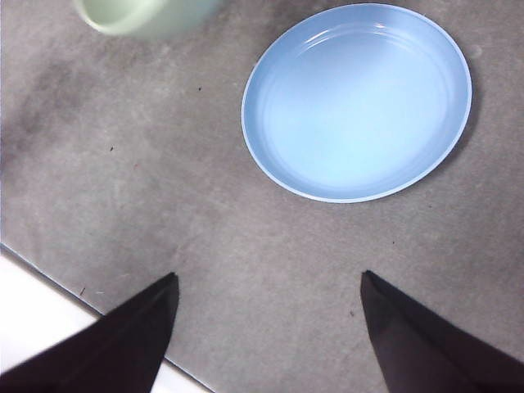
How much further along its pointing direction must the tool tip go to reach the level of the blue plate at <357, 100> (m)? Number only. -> 0.261
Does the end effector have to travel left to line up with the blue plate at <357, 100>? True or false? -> false
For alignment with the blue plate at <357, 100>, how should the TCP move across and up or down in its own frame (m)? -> right: 0.085, then up: 0.029
